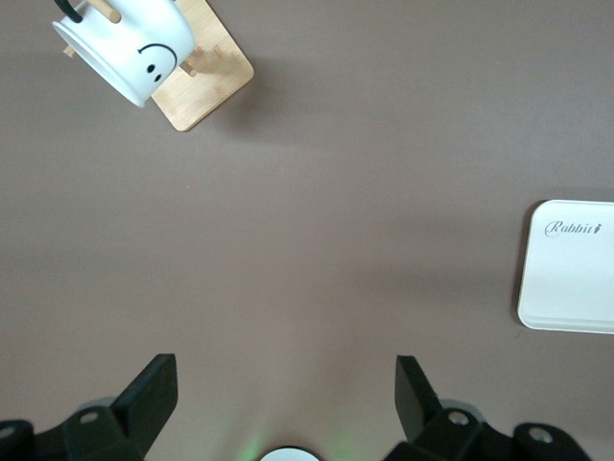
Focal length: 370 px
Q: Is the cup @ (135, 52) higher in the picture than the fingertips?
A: yes
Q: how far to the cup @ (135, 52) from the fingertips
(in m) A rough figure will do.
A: 0.31
